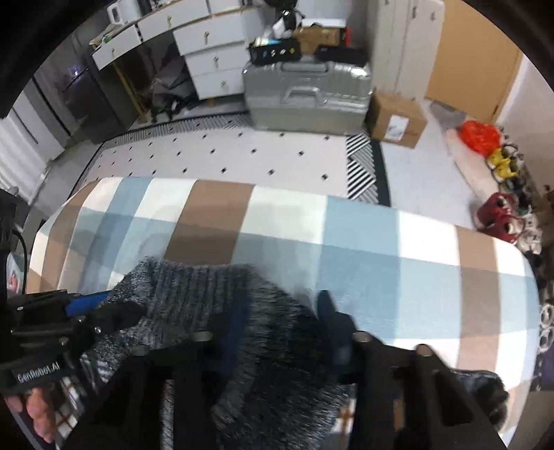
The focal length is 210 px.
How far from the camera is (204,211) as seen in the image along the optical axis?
0.170 m

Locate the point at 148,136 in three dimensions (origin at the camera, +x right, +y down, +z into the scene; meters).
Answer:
(-0.761, -0.570, 0.920)

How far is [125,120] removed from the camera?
0.911 m

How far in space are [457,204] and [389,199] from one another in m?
0.305

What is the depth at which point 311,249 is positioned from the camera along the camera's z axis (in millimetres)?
149

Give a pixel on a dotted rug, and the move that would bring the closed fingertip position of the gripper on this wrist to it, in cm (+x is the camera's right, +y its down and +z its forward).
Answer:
(242, 152), offset (-15.9, -36.5, 62.9)

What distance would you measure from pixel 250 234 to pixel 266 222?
0.048 feet

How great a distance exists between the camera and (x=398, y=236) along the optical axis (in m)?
0.147

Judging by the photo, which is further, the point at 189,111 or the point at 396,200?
the point at 189,111

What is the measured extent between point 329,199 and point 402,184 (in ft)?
2.077

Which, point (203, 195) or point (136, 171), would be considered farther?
point (136, 171)

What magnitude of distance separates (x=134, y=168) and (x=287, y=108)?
78.5 cm

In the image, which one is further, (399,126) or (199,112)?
(199,112)

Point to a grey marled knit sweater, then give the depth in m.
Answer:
(194,287), 0.140 m

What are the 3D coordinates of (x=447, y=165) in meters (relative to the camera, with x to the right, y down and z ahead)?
(0.700, -0.313, 0.672)

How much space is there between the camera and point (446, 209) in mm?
588

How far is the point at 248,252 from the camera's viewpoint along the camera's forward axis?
15.2cm

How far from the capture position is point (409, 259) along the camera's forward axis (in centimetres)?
13.9

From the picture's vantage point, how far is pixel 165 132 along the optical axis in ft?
2.970
